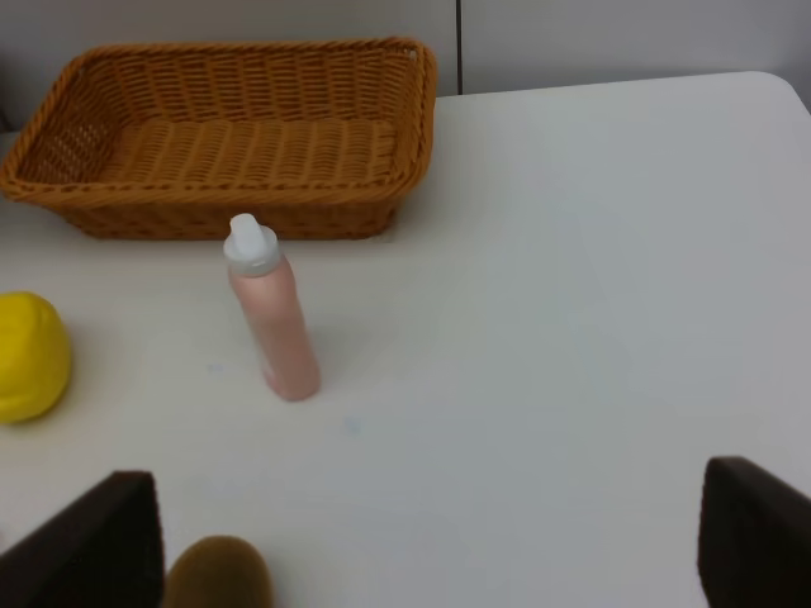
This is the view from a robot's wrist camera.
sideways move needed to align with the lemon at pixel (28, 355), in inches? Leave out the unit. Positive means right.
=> -8.5
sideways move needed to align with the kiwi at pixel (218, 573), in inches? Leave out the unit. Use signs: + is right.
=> -3.5
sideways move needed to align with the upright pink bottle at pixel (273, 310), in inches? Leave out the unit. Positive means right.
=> -2.9
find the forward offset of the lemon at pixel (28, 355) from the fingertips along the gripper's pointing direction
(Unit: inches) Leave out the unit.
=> 11.6
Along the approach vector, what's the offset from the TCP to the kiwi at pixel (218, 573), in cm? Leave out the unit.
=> 17.9
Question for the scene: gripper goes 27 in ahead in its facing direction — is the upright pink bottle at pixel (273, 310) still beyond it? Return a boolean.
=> False
